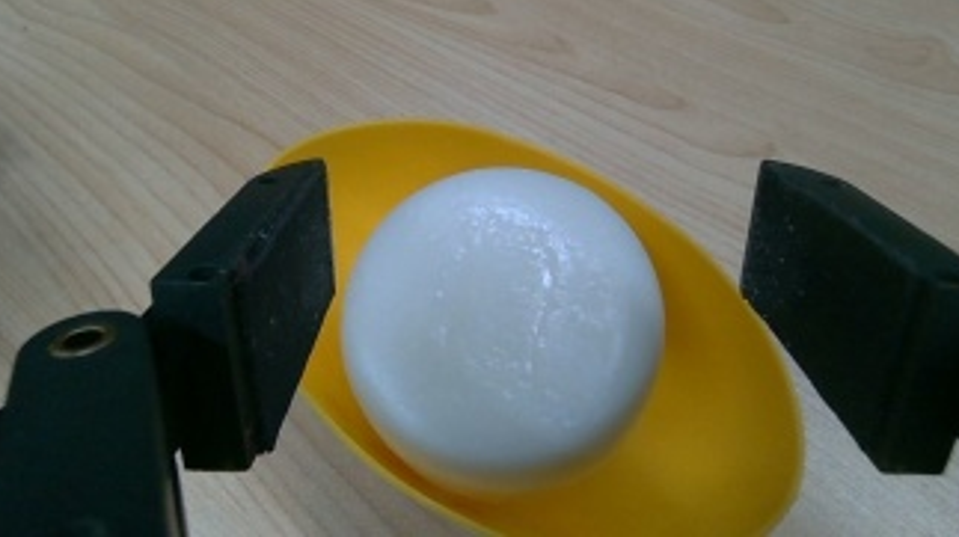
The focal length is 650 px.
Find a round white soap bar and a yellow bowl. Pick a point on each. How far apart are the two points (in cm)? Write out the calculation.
Round white soap bar: pixel (503, 307), depth ~ 12.3 cm
Yellow bowl: pixel (699, 473), depth ~ 12.4 cm
Difference across the image ~ 5.0 cm
Depth difference = 12.4 - 12.3 = 0.1 cm
Straight-line distance = sqrt(difference across the image**2 + depth difference**2) = sqrt(5.0**2 + 0.1**2) = 5.0 cm
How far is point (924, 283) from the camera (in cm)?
6.8
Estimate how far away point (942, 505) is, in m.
0.154
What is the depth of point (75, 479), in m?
0.049
